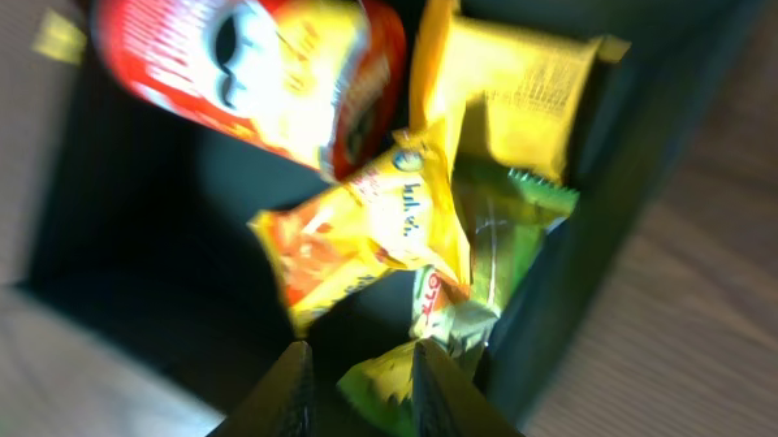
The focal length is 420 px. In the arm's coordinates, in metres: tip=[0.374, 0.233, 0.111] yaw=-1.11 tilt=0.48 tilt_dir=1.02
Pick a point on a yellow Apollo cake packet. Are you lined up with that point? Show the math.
Yellow Apollo cake packet: pixel (377, 226)
Going straight down, the gripper lands at: (413, 294)
Gap right in the image ≈ -0.012 m
Gap up in the image ≈ 0.029 m
Image right, in the arm's axes = (cos(yaw), sin(yaw)) = (cos(-1.11), sin(-1.11)) = (0.445, -0.896)
Image up, in the arm's axes = (-sin(yaw), cos(yaw)) = (0.896, 0.445)
Move = gap right · image right + gap up · image up = -0.012 · (0.445, -0.896) + 0.029 · (0.896, 0.445) = (0.021, 0.024) m
Target = tip + move = (0.374, 0.233) + (0.021, 0.024) = (0.395, 0.257) m
Distance to move = √(0.021² + 0.024²) = 0.032 m
Lined up (within 0.02 m)? 0.032 ≥ 0.02, so no
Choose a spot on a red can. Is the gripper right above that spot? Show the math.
Red can: pixel (271, 61)
Going straight down, the gripper lands at: (413, 294)
Gap right in the image ≈ -0.041 m
Gap up in the image ≈ 0.085 m
Image right, in the arm's axes = (cos(yaw), sin(yaw)) = (cos(-1.11), sin(-1.11)) = (0.445, -0.896)
Image up, in the arm's axes = (-sin(yaw), cos(yaw)) = (0.896, 0.445)
Move = gap right · image right + gap up · image up = -0.041 · (0.445, -0.896) + 0.085 · (0.896, 0.445) = (0.058, 0.075) m
Target = tip + move = (0.374, 0.233) + (0.058, 0.075) = (0.432, 0.308) m
Distance to move = √(0.058² + 0.075²) = 0.095 m
Lined up (within 0.02 m)? 0.095 ≥ 0.02, so no
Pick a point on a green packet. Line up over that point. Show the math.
Green packet: pixel (513, 206)
Going straight down, the gripper lands at: (413, 294)
Gap right in the image ≈ 0.040 m
Gap up in the image ≈ 0.038 m
Image right, in the arm's axes = (cos(yaw), sin(yaw)) = (cos(-1.11), sin(-1.11)) = (0.445, -0.896)
Image up, in the arm's axes = (-sin(yaw), cos(yaw)) = (0.896, 0.445)
Move = gap right · image right + gap up · image up = 0.040 · (0.445, -0.896) + 0.038 · (0.896, 0.445) = (0.052, -0.019) m
Target = tip + move = (0.374, 0.233) + (0.052, -0.019) = (0.426, 0.214) m
Distance to move = √(0.052² + (-0.019)²) = 0.055 m
Already lined up (within 0.02 m)? 0.055 ≥ 0.02, so no
